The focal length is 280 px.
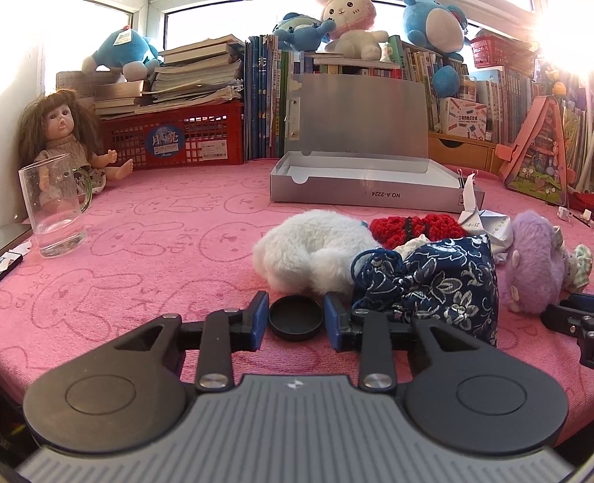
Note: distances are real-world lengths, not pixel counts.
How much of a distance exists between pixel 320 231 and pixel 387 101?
50.4cm

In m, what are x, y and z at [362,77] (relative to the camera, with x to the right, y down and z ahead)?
(0.148, -0.352, 0.546)

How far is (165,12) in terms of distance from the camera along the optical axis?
2.039ft

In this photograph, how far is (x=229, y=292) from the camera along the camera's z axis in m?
0.190

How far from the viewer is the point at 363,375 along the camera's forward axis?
0.063 metres

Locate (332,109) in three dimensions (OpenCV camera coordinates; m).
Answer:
(0.077, -0.272, 0.563)

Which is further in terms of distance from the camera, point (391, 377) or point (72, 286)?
point (72, 286)

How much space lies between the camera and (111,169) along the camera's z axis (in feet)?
1.446

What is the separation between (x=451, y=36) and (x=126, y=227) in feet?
2.763

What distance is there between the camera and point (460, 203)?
332 mm

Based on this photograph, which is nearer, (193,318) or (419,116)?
(193,318)

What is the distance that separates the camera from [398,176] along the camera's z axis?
496 mm

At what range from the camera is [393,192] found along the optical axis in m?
0.336

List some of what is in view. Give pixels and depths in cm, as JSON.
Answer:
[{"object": "white plush", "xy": [316, 249], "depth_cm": 17.9}, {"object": "blue floral pouch", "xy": [438, 282], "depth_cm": 13.3}, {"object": "black cap", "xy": [296, 320], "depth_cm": 15.7}, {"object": "silver box", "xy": [364, 193], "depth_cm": 34.0}]

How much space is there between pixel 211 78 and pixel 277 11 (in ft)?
1.282

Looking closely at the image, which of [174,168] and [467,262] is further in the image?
[174,168]

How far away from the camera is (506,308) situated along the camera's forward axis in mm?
164

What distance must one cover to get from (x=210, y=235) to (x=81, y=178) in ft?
1.144
